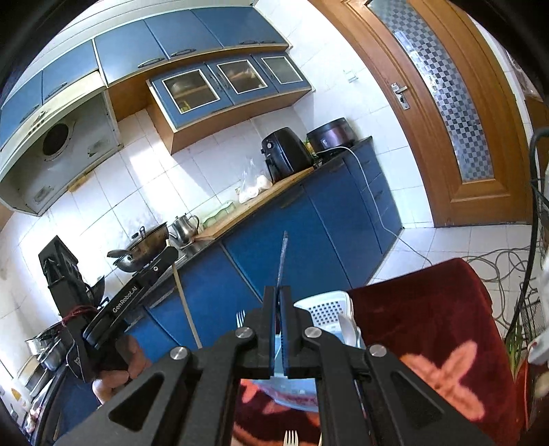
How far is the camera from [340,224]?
1.090 meters

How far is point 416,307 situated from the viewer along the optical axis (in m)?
0.319

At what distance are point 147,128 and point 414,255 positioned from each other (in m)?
1.917

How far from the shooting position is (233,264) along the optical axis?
0.793 metres

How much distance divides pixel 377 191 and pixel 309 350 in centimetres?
144.6

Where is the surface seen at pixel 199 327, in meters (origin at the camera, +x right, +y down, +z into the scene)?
(-0.289, 0.338, 0.714)

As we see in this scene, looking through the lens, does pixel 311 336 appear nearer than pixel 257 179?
Yes

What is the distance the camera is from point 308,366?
0.066 meters

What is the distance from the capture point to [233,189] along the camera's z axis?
1.317m

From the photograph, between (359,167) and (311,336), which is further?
(359,167)

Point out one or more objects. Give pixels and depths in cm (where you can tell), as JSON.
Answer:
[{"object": "light blue utensil caddy", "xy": [326, 309], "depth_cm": 39.8}, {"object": "white spoon", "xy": [347, 331], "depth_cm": 20.8}, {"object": "dark red flowered cloth", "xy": [439, 329], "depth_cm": 24.6}, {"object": "metal fork", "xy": [282, 257]}]

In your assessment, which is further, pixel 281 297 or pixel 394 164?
pixel 394 164

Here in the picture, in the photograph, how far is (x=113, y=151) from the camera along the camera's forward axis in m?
0.886

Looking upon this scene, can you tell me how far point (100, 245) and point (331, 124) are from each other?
158.9 centimetres

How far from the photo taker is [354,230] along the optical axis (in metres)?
1.153

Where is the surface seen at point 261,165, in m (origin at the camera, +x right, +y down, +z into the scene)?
(-0.082, -0.426, 1.180)

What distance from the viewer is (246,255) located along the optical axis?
0.821m

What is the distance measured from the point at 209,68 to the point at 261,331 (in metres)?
1.381
